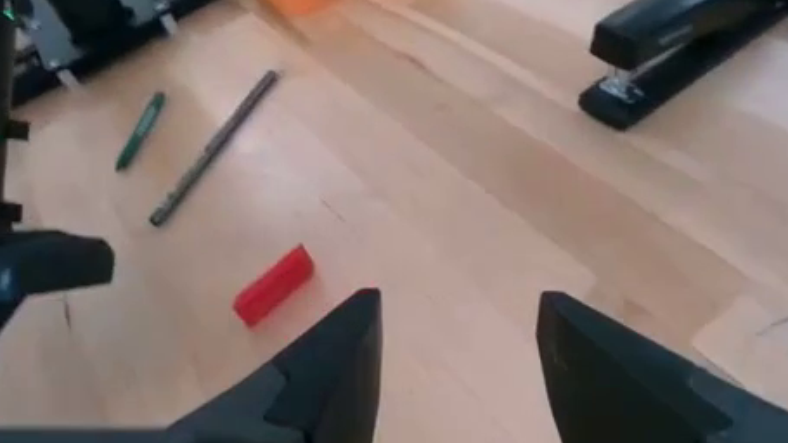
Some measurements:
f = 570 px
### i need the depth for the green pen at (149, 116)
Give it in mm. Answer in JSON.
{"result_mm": 447}

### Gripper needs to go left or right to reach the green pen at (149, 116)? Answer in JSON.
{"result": "left"}

